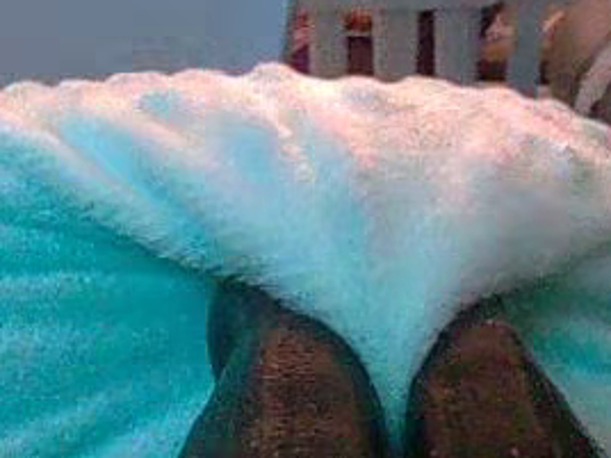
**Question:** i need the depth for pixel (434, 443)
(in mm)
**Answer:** Somewhere near 68 mm.

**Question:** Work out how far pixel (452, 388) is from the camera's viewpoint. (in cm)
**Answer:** Roughly 7.2 cm.

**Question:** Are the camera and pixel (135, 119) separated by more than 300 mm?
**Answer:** No.

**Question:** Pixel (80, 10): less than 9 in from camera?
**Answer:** No.

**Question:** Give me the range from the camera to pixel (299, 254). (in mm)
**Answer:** It's roughly 85 mm from the lens.

